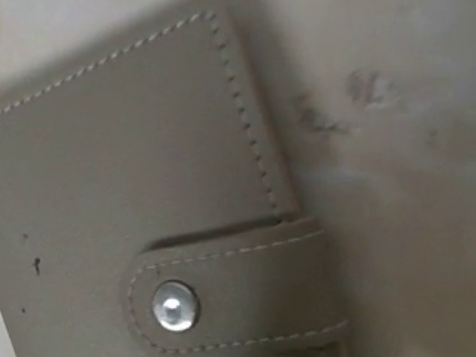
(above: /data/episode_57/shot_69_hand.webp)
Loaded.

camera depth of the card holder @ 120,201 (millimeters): 114
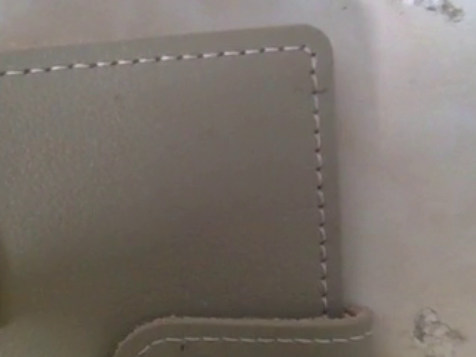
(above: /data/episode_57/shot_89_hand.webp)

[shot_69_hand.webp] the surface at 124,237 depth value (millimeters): 115
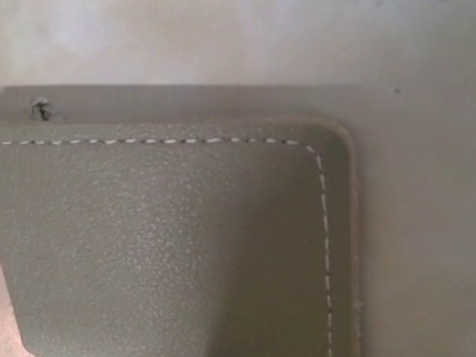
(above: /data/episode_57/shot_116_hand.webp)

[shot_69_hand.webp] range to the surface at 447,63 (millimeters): 97
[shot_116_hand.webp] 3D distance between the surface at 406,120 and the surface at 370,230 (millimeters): 16
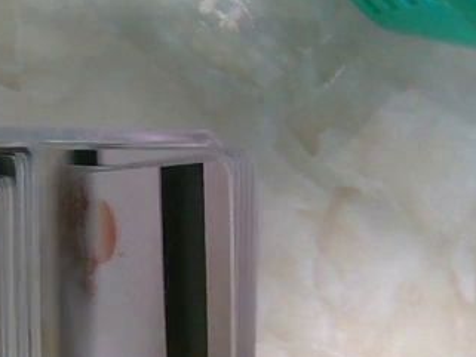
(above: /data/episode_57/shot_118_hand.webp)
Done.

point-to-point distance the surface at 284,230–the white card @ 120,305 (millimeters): 82
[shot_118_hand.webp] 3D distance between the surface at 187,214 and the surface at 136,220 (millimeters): 10
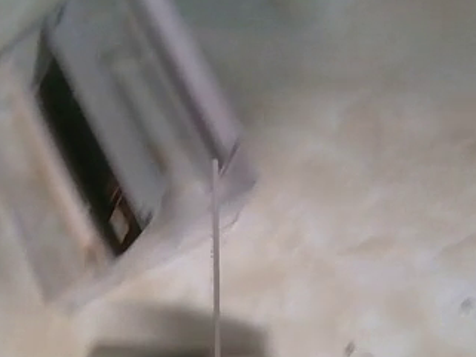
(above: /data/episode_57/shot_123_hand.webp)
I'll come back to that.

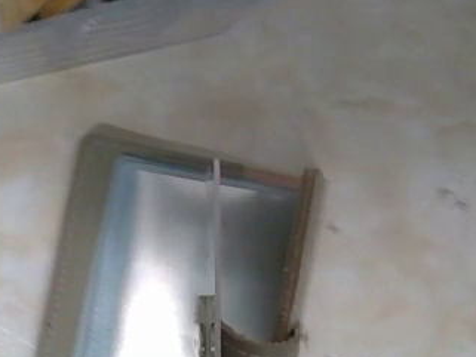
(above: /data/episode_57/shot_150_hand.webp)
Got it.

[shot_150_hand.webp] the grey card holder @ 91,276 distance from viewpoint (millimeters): 201
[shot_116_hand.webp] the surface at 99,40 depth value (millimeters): 84
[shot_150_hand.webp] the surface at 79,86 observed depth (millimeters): 200
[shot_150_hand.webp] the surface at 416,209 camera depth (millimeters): 227
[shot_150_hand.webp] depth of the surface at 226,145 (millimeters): 211
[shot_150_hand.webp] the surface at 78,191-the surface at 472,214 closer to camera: surface at 78,191
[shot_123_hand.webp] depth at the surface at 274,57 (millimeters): 271
